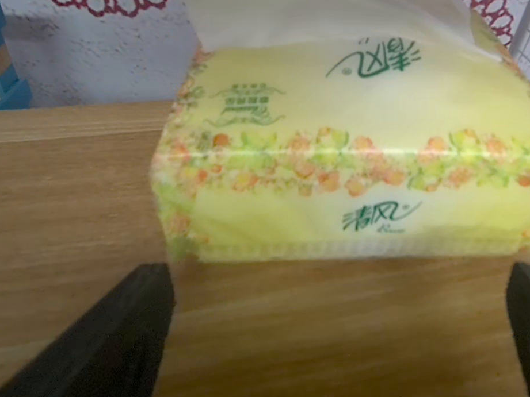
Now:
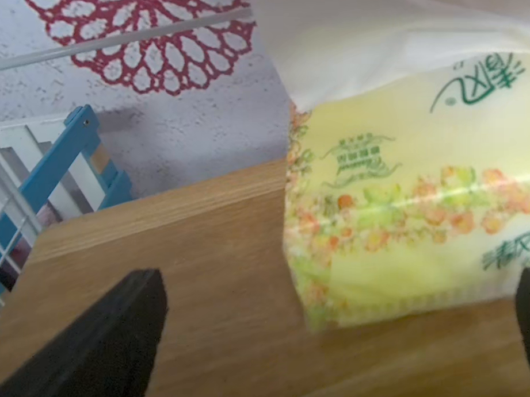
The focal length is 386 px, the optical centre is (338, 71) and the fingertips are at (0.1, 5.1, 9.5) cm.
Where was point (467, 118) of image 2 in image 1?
[357, 89]
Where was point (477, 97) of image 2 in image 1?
[371, 72]
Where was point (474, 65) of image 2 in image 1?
[377, 44]
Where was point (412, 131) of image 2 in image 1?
[304, 90]
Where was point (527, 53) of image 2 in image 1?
[427, 45]
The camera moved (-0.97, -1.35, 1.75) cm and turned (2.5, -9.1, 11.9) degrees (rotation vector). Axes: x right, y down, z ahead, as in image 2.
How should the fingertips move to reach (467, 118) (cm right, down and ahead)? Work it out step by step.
Same point in image 1: (357, 89)
Lens distortion: small, but non-square pixels can throw off triangulation
Estimated depth ≈ 12.5 cm
Right of the camera = (x − centre x) × depth ÷ focal length = (467 − 338) × 12.5 ÷ 386 = 4.2 cm
Down from the camera = (y − centre y) × depth ÷ focal length = (118 − 71) × 12.5 ÷ 386 = 1.5 cm
Offset = (right, down, depth) − fingertips = (4.2, 1.5, 12.5) − (0.1, 5.1, 9.5) = (4.1, -3.6, 3.0) cm
Is that point where the fingertips would close? no
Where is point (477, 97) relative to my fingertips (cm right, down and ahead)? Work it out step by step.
Same point in image 1: (371, 72)
Lens distortion: small
With the camera's turn undone = (371, 72) rotated by (-2.5, 9.1, -11.9) degrees = (435, 76)
Shift in x = 435 − 477 = -42 px
Pixels from centre = 435 − 338 = 97 px
Depth = (focal length × move right − pixels from centre × move ahead) ÷ shift = (386 × (-0.97) − 97 × 1.75) ÷ (-42) = (-374.42 − 169.75) ÷ (-42) = -544.17 ÷ (-42) = 13.0 cm
Right of the camera = (x − centre x) × depth ÷ focal length = (477 − 338) × 13.0 ÷ 386 = 4.7 cm
Down from the camera = (y − centre y) × depth ÷ focal length = (97 − 71) × 13.0 ÷ 386 = 0.9 cm
Offset = (right, down, depth) − fingertips = (4.7, 0.9, 13.0) − (0.1, 5.1, 9.5) = (4.6, -4.2, 3.5) cm
Is that point where the fingertips would close? no
